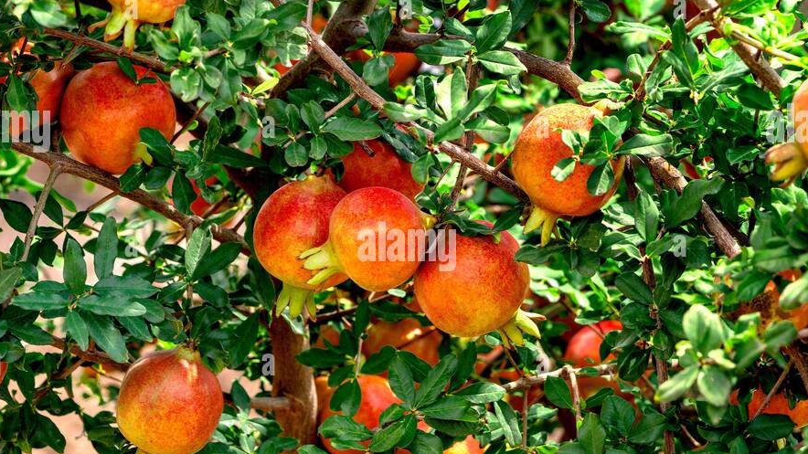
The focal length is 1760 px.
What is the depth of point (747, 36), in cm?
112.9
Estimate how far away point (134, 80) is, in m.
1.225
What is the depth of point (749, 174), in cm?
119.4
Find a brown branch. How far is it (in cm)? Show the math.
Location: (116, 187)
Opposite edges: (14, 142), (244, 244)
Apparent size = sqrt((244 - 14)^2 + (244 - 142)^2) = 252 px
True size: about 18.1 cm
Distance = focal length * true size / apparent size = 1760 * 18.1 / 252 = 126.4 cm
